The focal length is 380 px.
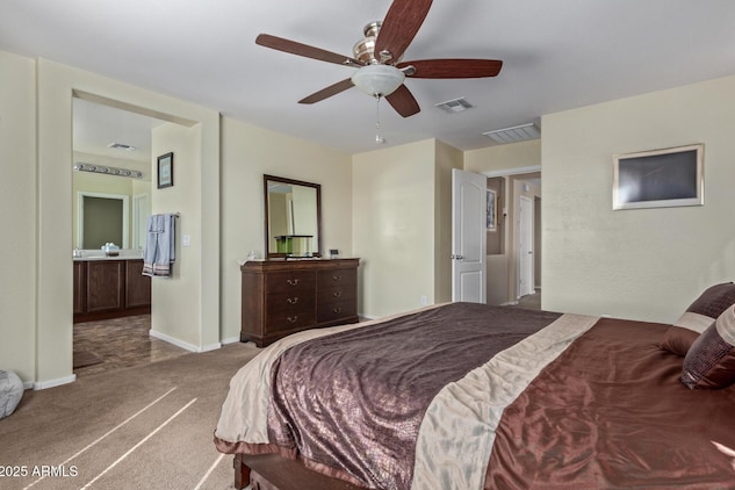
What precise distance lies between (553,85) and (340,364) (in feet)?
9.75

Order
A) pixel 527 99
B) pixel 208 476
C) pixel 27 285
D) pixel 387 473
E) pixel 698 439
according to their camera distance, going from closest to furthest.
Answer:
pixel 698 439 → pixel 387 473 → pixel 208 476 → pixel 27 285 → pixel 527 99

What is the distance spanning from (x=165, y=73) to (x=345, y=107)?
4.94 ft

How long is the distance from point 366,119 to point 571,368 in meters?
3.24

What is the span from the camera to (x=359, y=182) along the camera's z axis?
17.9 feet

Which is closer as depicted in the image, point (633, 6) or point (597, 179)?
point (633, 6)

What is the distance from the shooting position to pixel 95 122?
13.9 feet

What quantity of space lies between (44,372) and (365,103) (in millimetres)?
3274

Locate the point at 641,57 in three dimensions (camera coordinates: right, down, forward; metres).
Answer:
(1.91, -1.31, 2.66)

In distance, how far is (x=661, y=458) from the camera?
77cm

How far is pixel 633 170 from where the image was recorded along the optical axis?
10.9 ft

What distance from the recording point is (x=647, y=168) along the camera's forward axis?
326 centimetres

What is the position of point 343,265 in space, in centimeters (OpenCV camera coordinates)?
(-30, 25, 467)

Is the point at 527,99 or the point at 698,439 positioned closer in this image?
the point at 698,439

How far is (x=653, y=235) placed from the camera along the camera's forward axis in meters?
3.26

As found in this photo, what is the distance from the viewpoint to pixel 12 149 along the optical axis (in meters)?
2.62

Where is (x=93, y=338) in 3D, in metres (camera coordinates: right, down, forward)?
(-3.01, 1.02, 4.17)

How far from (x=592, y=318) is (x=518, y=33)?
1.78 m

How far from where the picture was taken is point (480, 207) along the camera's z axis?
504 centimetres

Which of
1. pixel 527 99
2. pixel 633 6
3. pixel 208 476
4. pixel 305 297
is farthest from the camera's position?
pixel 305 297

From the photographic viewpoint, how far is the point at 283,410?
4.38 feet

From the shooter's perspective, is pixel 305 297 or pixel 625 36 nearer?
pixel 625 36

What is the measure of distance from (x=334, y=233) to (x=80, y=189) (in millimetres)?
3998
